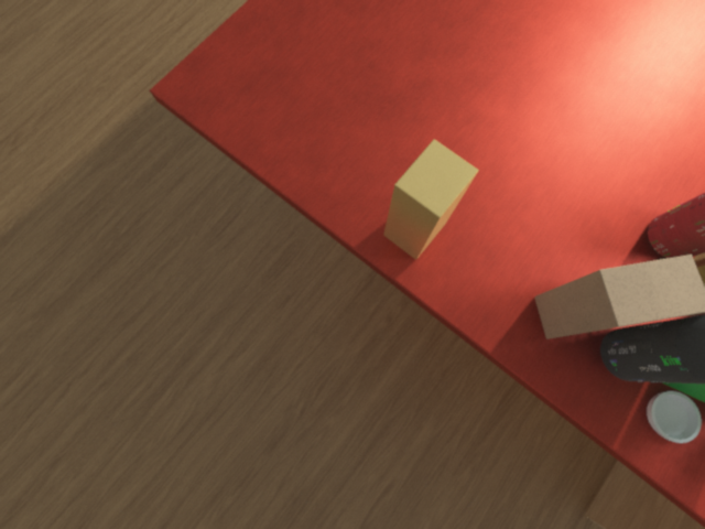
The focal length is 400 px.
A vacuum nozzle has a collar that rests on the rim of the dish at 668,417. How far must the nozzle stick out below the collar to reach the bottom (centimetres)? approx. 1.1 centimetres
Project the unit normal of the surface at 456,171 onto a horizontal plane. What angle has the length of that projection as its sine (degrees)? approx. 0 degrees
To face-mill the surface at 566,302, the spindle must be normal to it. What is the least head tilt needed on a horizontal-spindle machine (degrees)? approx. 0 degrees
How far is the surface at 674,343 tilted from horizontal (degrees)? approx. 90 degrees
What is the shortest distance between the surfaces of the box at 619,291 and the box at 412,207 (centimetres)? approx. 14.8 centimetres
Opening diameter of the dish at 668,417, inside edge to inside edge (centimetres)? approx. 5.0 centimetres
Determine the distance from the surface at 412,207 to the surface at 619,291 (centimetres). approx. 21.0 centimetres
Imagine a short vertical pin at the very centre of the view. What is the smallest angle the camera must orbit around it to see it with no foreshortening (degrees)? approx. 75 degrees
